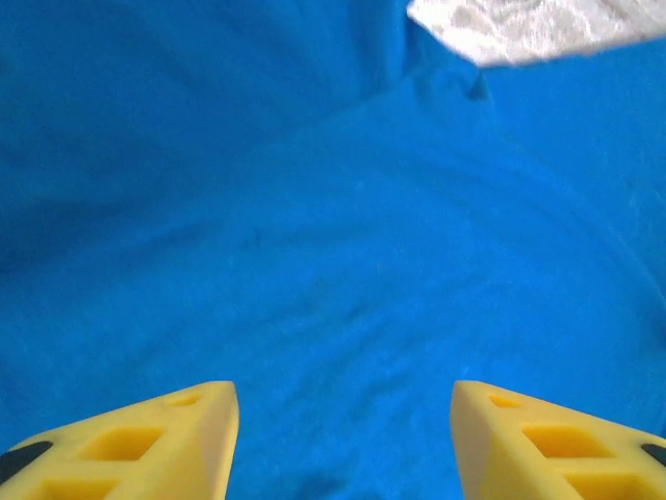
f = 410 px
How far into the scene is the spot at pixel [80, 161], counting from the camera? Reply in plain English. The camera sees the spot at pixel [80, 161] at a depth of 13.3 cm.
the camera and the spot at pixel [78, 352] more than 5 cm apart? yes
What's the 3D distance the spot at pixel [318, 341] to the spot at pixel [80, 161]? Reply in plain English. The direct distance between the spot at pixel [318, 341] and the spot at pixel [80, 161] works out to 11.1 cm.
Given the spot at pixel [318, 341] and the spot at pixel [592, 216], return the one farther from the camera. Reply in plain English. Of the spot at pixel [318, 341] and the spot at pixel [592, 216], the camera is farther from the spot at pixel [592, 216].
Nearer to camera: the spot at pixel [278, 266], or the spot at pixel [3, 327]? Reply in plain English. Comparing how far the spot at pixel [278, 266] and the spot at pixel [3, 327] are from the camera, the nearer is the spot at pixel [3, 327].
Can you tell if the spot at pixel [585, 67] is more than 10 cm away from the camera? yes
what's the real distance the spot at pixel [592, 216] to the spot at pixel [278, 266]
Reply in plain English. Straight-line distance, the spot at pixel [592, 216] to the spot at pixel [278, 266]: 23.3 cm.
